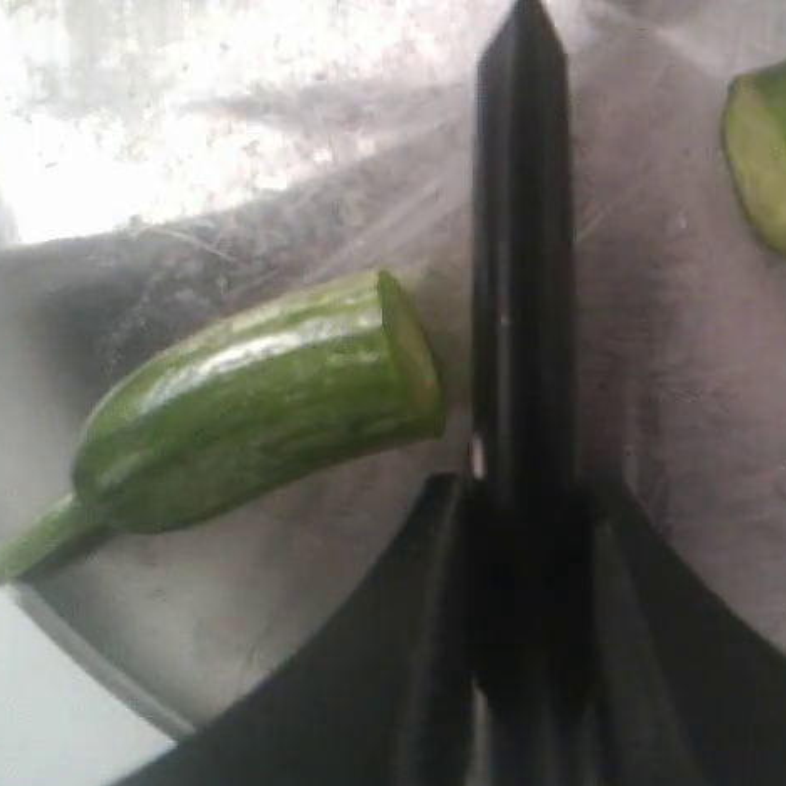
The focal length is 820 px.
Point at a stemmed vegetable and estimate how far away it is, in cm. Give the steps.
Position in the image: (265, 404)
Opposite edges: (163, 352), (222, 514)
Span in pixels = sqrt((222 - 163)^2 + (514 - 352)^2) = 172 px
Actual span: about 2.5 cm
Depth = focal length * actual span / span in pixels = 820 * 2.5 / 172 = 11.9 cm
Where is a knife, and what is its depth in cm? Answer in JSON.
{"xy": [523, 252], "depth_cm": 11.6}
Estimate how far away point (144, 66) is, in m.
0.140
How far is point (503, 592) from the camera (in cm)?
10.9
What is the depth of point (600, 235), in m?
0.133
